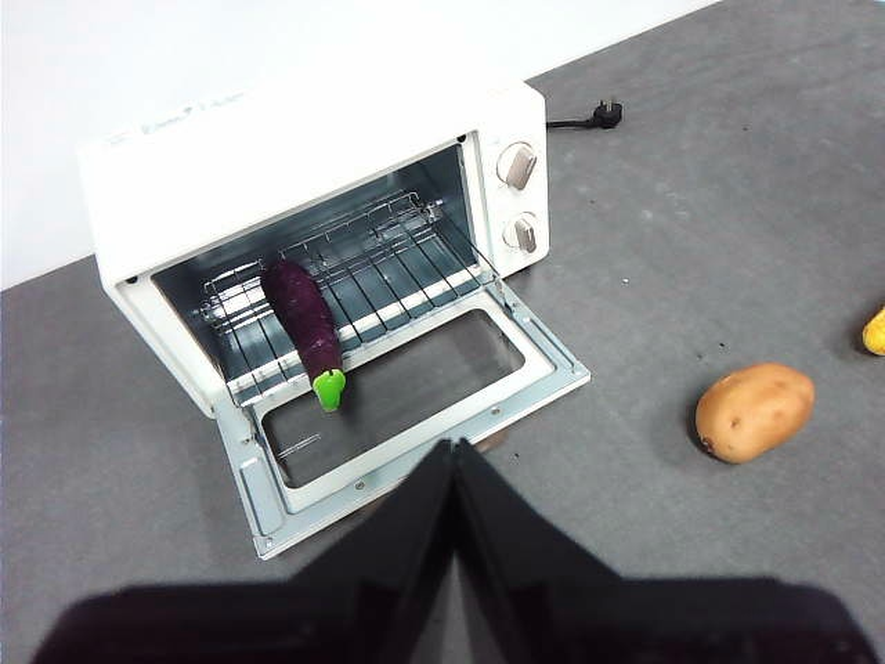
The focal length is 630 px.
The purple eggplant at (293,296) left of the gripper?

yes

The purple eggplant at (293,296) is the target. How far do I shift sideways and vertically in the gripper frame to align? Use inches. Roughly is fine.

5 inches to the left and 3 inches down

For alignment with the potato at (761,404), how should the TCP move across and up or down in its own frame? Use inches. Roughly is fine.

9 inches to the right and 5 inches down

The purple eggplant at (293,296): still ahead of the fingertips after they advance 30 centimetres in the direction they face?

yes

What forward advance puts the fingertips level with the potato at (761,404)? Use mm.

about 309 millimetres

